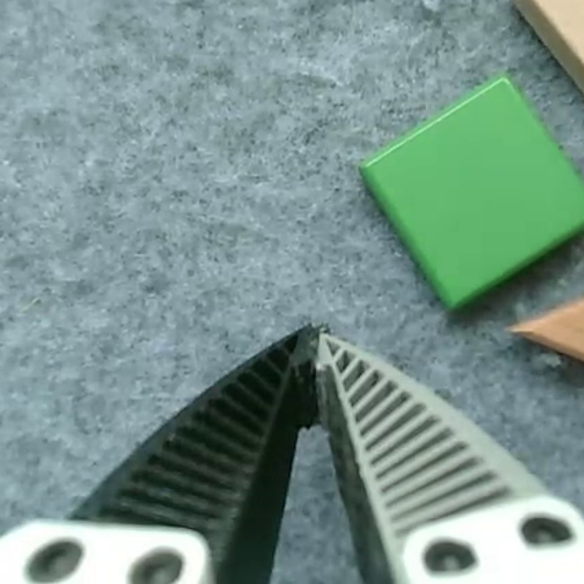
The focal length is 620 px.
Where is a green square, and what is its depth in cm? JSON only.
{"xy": [480, 190], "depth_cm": 12.2}
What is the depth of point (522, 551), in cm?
7.0
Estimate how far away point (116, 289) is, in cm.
13.8
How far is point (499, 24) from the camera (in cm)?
13.2
